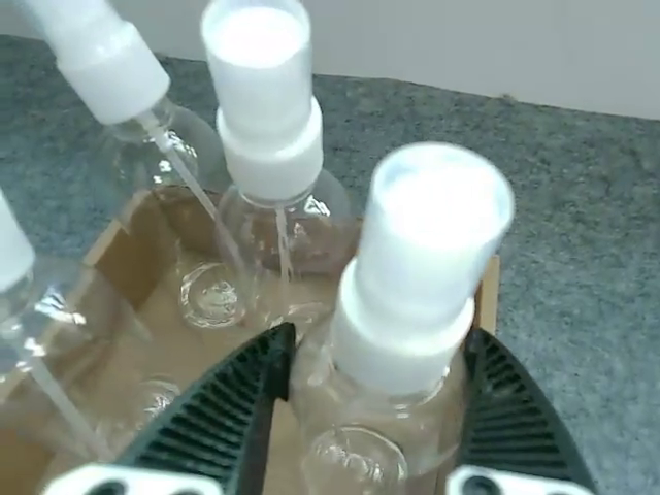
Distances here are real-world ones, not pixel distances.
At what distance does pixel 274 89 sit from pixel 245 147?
0.019 m

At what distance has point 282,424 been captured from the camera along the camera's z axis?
7.04 inches

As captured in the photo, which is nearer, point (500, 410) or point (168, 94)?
point (500, 410)

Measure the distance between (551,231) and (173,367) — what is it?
0.616 feet

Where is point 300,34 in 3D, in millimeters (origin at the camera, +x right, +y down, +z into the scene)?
(-7, -35, 76)

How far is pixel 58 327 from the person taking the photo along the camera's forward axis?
0.105 m

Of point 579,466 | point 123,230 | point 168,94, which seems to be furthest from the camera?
point 168,94

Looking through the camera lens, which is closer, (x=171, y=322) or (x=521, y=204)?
(x=171, y=322)

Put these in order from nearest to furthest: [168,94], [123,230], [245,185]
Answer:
[245,185] → [123,230] → [168,94]

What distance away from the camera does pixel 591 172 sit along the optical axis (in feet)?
0.839

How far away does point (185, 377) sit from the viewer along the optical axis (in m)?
0.191

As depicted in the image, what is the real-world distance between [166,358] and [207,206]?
77 millimetres

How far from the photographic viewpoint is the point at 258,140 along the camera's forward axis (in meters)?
0.091

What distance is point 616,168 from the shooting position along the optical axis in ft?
0.845

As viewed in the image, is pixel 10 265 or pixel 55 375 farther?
pixel 55 375

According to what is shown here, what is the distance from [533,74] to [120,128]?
242 millimetres

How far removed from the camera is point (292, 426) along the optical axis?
17.8cm

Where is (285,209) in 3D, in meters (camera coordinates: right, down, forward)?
(-0.014, -0.010, 0.115)

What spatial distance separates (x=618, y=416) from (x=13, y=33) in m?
0.456

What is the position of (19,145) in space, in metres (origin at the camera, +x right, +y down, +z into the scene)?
(-0.193, -0.061, 0.278)

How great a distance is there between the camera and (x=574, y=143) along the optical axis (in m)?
0.270

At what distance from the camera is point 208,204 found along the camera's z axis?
0.518 feet

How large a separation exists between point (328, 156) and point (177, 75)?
0.429 feet
